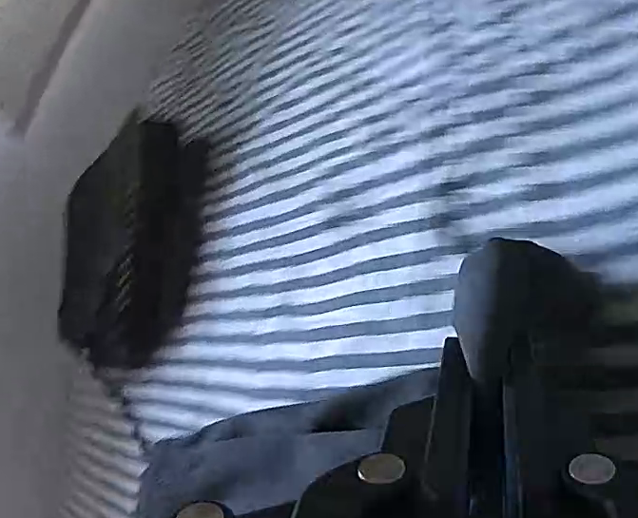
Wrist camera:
### depth from camera for pixel column 69, row 435
(A) 152 cm (B) 25 cm (C) 84 cm (D) 46 cm
(C)

### How far off is pixel column 280, row 197 from whoever took this picture?
(A) 116 cm (B) 54 cm
(B)

### By what amount is pixel column 48, row 86 deeper than pixel column 566, row 238?
(A) 346 cm (B) 106 cm (C) 59 cm (D) 191 cm
(C)

### From this vantage point, how far off is pixel column 82, row 132?
(A) 92 cm (B) 44 cm (C) 21 cm
(A)

### If I'm looking through this camera, how far away is pixel column 126, row 335?
(A) 62 cm (B) 119 cm (C) 32 cm (D) 231 cm
(A)

### Checking: how far is pixel column 584, row 258 from my camera right now?
(A) 54 cm (B) 104 cm (C) 28 cm
(C)

### Compute the norm of the vector from pixel column 566, row 238 to pixel column 82, row 132.
(A) 85 cm (B) 149 cm (C) 261 cm (D) 49 cm
(A)

